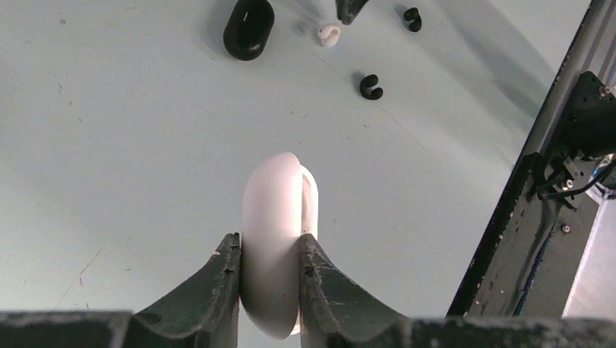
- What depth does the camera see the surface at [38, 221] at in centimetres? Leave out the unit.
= 28.7
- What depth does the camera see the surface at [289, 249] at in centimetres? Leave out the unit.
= 13.1
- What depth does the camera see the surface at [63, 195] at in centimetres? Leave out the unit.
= 29.8
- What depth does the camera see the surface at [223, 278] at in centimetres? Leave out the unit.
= 9.8
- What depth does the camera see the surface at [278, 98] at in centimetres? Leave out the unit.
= 39.4
